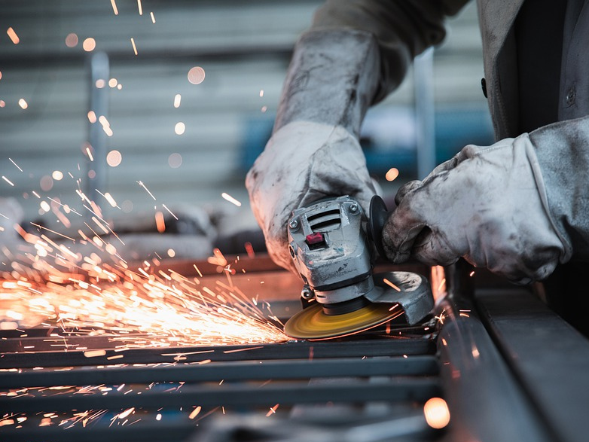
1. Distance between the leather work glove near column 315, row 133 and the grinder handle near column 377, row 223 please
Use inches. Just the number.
6
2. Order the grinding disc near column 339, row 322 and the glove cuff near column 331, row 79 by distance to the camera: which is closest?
grinding disc
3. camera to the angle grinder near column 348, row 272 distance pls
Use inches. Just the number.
28
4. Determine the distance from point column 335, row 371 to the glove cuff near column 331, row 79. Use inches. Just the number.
16
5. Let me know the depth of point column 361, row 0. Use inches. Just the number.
40
